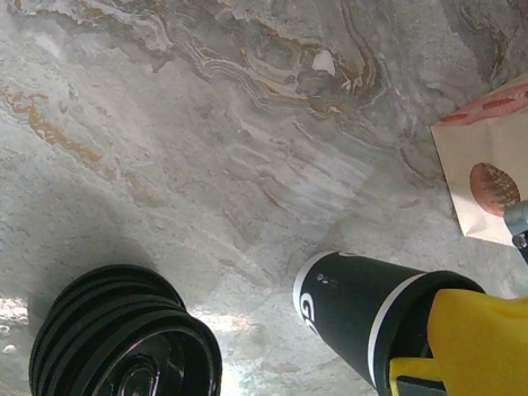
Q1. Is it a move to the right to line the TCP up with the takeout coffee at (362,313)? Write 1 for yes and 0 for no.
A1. 1

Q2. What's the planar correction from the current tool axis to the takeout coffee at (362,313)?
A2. right: 3.8in, down: 5.1in

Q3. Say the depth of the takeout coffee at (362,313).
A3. 10.4in

